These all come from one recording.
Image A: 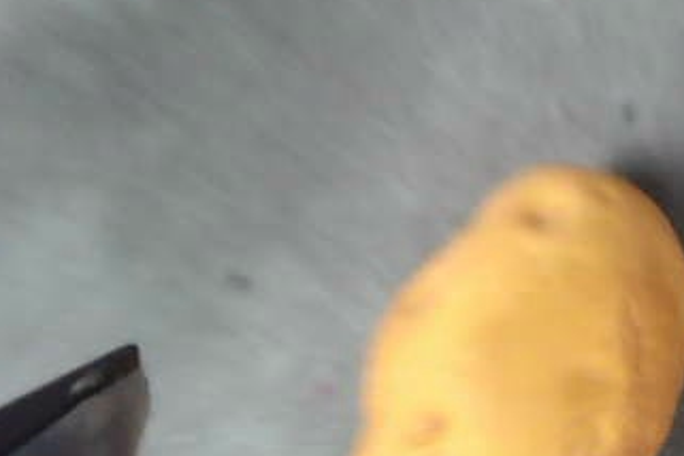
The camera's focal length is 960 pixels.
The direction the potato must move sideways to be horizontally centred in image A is left.
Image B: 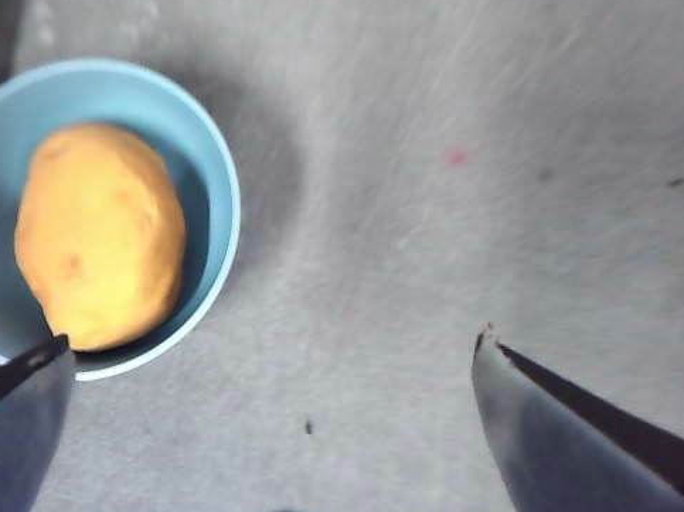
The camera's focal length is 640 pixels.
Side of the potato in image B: left.
